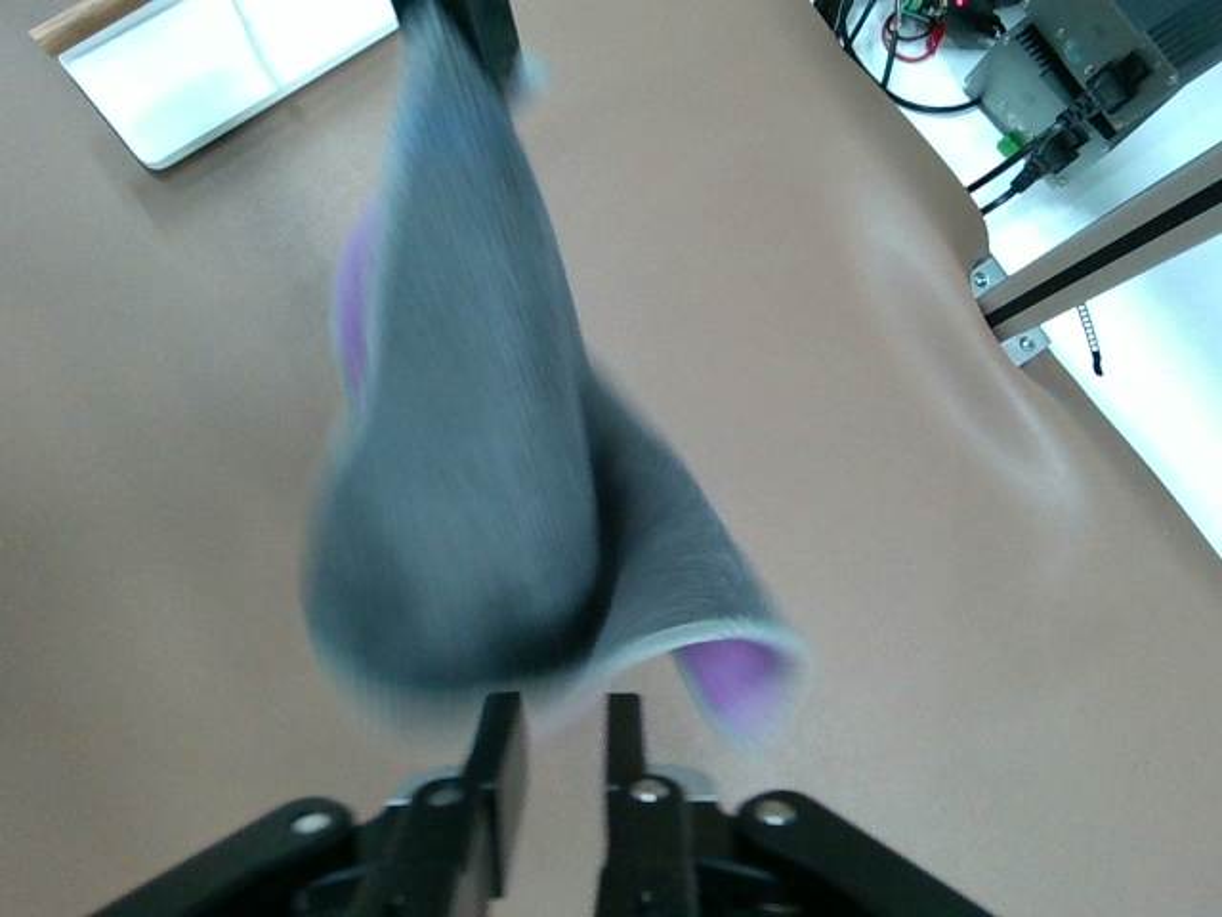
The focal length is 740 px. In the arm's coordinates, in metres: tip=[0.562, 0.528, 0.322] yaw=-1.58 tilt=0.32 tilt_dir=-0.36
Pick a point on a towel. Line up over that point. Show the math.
Towel: pixel (516, 539)
Spot straight below the gripper: (560, 710)
Error right in the picture ≈ -0.011 m
Error up in the picture ≈ 0.044 m
Picture right, in the arm's axes = (cos(yaw), sin(yaw)) = (cos(-1.58), sin(-1.58)) = (-0.009, -1.000)
Picture up, in the arm's axes = (-sin(yaw), cos(yaw)) = (1.000, -0.009)
Move = error right * picture right + error up * picture up = -0.011 * (-0.009, -1.000) + 0.044 * (1.000, -0.009) = (0.044, 0.011) m
New position = tip + move = (0.562, 0.528) + (0.044, 0.011) = (0.606, 0.539) m
Distance to move = sqrt(0.044^2 + 0.011^2) = 0.045 m
Already lined up (within 0.02 m)? 0.045 >= 0.02, so no
